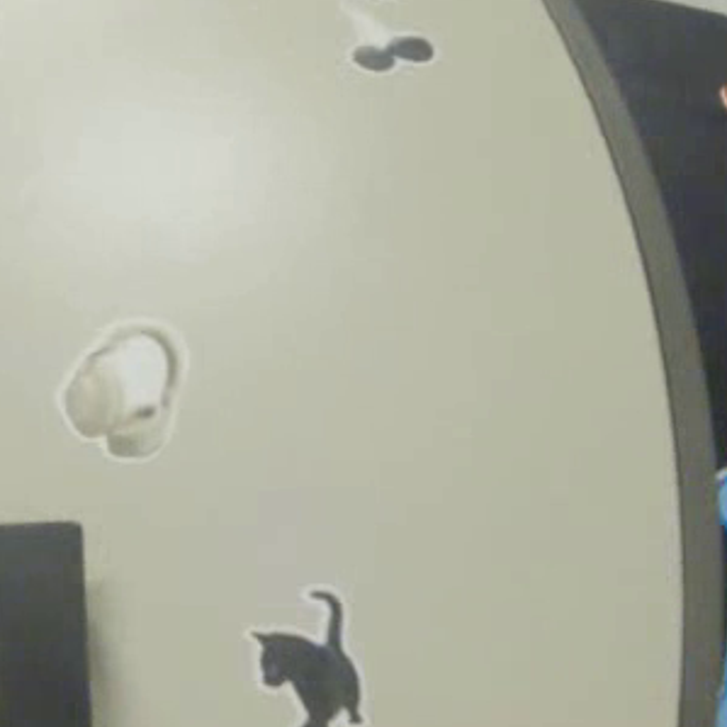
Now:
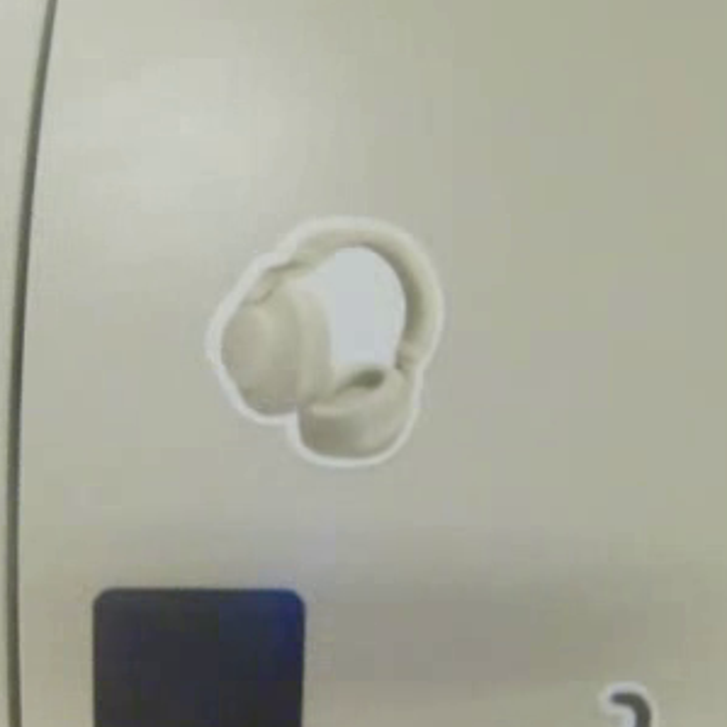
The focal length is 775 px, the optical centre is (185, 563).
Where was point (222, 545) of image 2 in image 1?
[69, 506]
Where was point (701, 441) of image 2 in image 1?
[374, 426]
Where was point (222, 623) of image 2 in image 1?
[41, 535]
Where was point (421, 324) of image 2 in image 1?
[177, 379]
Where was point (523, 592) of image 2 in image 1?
[247, 525]
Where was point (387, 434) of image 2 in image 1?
[156, 442]
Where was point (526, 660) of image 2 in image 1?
[253, 566]
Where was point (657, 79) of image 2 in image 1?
[374, 171]
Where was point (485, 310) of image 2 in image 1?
[220, 360]
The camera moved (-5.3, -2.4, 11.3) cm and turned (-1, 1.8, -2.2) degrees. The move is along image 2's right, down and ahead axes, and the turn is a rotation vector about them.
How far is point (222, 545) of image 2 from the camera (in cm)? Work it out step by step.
Same point in image 1: (69, 506)
Lens distortion: too large to triangulate
Estimated depth: about 14.4 cm
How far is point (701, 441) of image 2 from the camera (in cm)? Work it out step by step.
Same point in image 1: (374, 426)
Lens distortion: too large to triangulate
Estimated depth: about 13.8 cm
